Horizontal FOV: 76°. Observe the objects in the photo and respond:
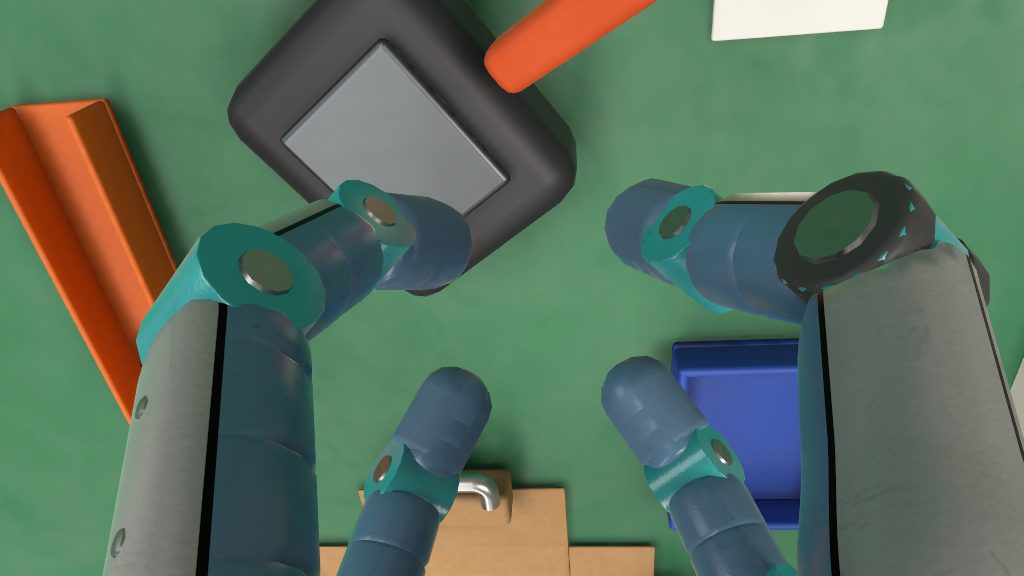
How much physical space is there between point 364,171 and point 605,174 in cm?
12.1

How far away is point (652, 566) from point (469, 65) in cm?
37.8

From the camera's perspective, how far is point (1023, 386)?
1.411 metres

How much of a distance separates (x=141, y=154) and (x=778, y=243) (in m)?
0.341

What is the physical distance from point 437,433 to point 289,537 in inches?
2.98

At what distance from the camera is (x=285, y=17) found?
29.0 cm

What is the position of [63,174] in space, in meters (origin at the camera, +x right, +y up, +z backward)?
(-0.228, 0.058, -0.334)

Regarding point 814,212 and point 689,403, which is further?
point 689,403

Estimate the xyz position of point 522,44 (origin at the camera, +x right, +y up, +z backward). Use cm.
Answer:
(0.3, 7.6, -20.5)

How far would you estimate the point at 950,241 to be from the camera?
64 millimetres

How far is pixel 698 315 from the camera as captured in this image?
1.177 ft

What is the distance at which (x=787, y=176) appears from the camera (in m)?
0.314

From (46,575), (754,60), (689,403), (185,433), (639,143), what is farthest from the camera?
(46,575)

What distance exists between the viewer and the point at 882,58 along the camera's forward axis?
0.929ft

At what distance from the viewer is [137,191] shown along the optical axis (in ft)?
1.090

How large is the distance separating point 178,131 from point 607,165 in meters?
0.210

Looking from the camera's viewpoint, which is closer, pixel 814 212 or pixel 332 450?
pixel 814 212

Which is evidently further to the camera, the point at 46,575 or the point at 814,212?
the point at 46,575

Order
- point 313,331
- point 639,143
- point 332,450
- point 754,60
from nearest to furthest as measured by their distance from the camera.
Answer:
1. point 313,331
2. point 754,60
3. point 639,143
4. point 332,450

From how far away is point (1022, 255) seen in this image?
1.075 feet

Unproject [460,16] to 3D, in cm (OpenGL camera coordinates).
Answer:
(-1.9, 10.2, -24.7)

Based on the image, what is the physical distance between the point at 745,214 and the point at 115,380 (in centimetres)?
39.5

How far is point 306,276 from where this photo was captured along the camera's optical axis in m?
0.075
